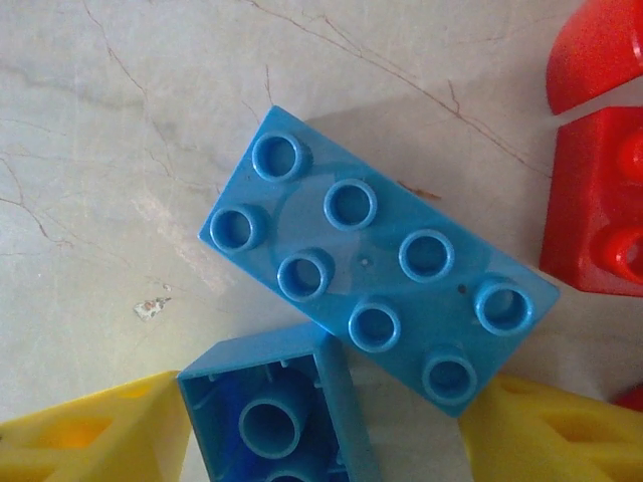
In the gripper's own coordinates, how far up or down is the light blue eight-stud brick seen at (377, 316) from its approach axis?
You need 1 inch up.
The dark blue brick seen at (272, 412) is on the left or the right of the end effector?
Left, no doubt.
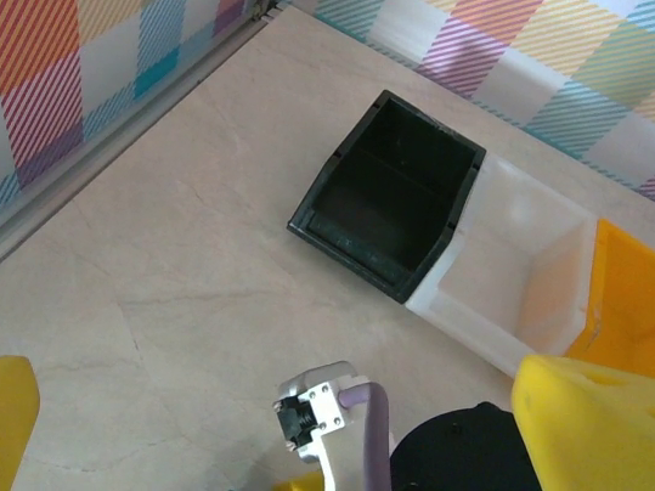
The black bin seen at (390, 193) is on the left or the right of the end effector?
Right, no doubt.
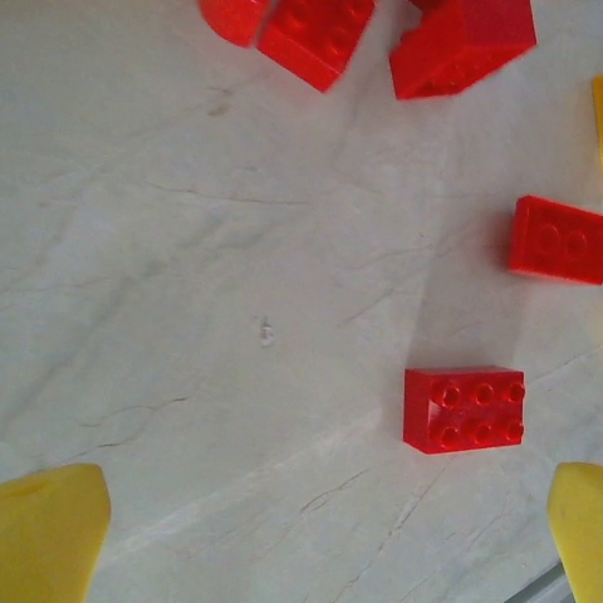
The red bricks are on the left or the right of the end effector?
Right, no doubt.
